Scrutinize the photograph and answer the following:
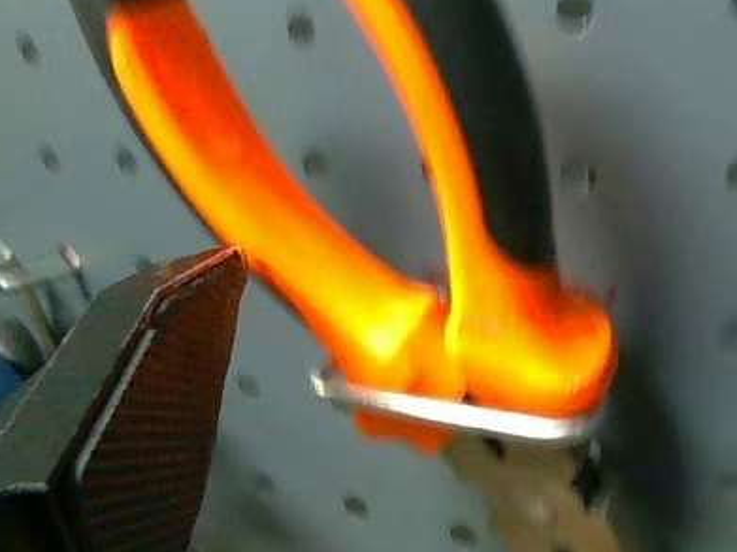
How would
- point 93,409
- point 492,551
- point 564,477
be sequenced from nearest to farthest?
point 93,409 → point 564,477 → point 492,551

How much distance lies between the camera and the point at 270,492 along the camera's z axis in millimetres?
195

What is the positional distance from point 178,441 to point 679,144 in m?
0.089

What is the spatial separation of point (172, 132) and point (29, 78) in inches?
3.54

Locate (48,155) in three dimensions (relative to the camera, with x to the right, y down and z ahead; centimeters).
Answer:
(-7.6, -2.9, 18.1)

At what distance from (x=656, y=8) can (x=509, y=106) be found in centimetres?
4.7

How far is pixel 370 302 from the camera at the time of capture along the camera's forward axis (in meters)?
0.108

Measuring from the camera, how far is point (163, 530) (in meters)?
0.077

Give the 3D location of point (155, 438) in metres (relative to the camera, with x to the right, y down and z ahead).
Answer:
(-0.021, 0.016, 0.075)

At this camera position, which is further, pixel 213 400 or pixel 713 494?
pixel 713 494

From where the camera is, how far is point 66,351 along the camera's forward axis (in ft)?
0.243

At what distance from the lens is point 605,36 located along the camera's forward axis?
11.7cm

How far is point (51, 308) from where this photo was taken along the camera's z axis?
0.191 meters

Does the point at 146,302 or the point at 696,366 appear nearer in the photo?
the point at 146,302

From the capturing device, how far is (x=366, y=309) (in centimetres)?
10.7

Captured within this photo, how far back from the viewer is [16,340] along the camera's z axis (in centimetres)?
17.4

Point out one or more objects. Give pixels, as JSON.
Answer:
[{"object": "wire hook", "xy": [457, 413]}]

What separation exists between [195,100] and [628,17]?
0.069 meters
